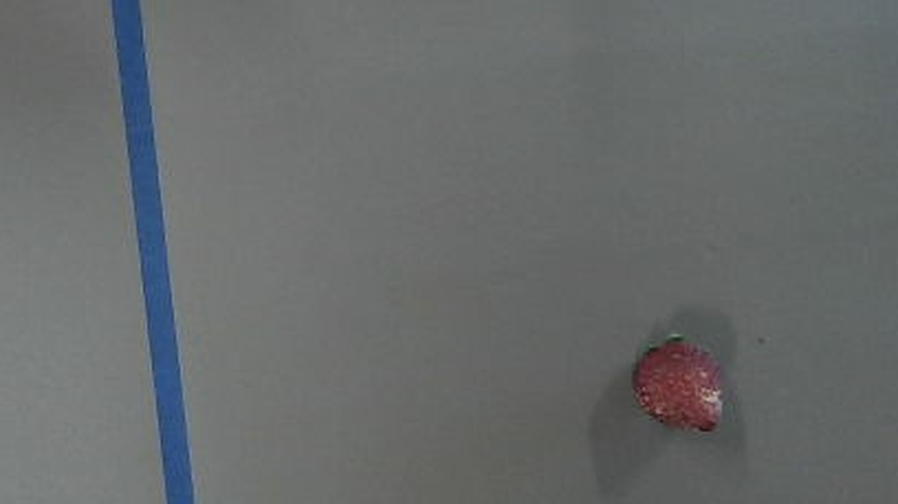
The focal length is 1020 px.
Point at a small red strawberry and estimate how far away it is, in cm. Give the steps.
Location: (674, 375)
Opposite edges: (677, 337), (677, 428)
Size in pixels = 428 - 337 = 91 px
True size ≈ 3.2 cm
Depth = focal length · true size / size in pixels = 1020 · 3.2 / 91 = 35.9 cm
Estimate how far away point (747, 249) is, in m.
0.385
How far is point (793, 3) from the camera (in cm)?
38.1
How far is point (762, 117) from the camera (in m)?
0.382
